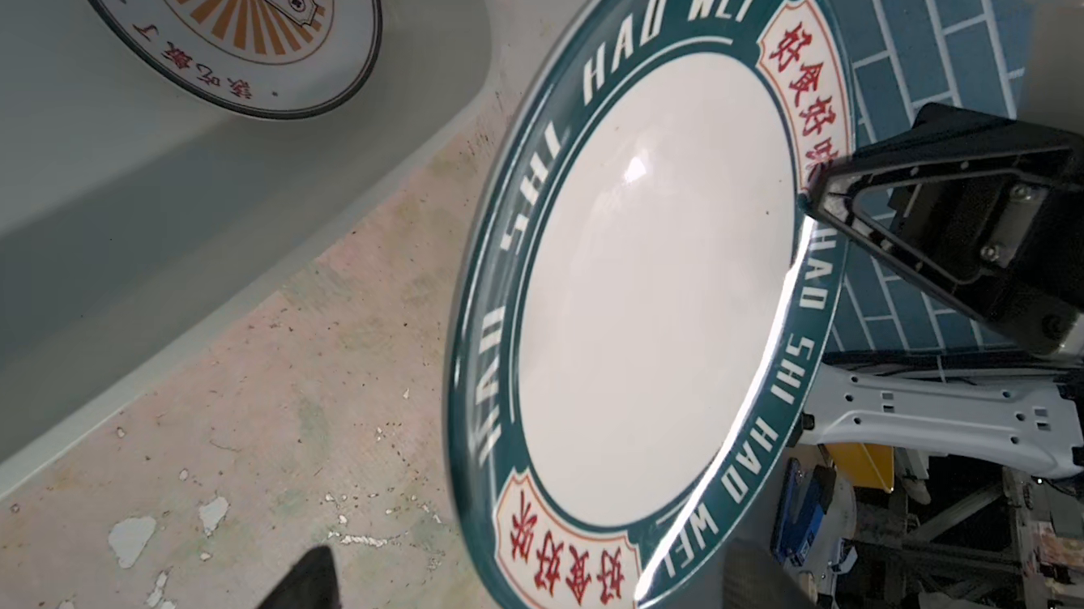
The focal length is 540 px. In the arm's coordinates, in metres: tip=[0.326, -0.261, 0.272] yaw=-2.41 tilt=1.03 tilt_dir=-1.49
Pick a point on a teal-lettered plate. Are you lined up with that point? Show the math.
Teal-lettered plate: at (649, 288)
Going straight down, the gripper lands at: (472, 555)
Error right in the image ~ 0.056 m
Error up in the image ~ 0.055 m
Image right, in the arm's axes = (cos(yaw), sin(yaw)) = (cos(-2.41), sin(-2.41)) = (-0.744, -0.668)
Image up, in the arm's axes = (-sin(yaw), cos(yaw)) = (0.668, -0.744)
Move = error right * image right + error up * image up = 0.056 * (-0.744, -0.668) + 0.055 * (0.668, -0.744) = (-0.005, -0.078) m
Target = tip + move = (0.326, -0.261) + (-0.005, -0.078) = (0.321, -0.339) m
Length of the move = sqrt((-0.005)**2 + (-0.078)**2) = 0.078 m
Lined up (within 0.02 m)? 0.078 >= 0.02, so no
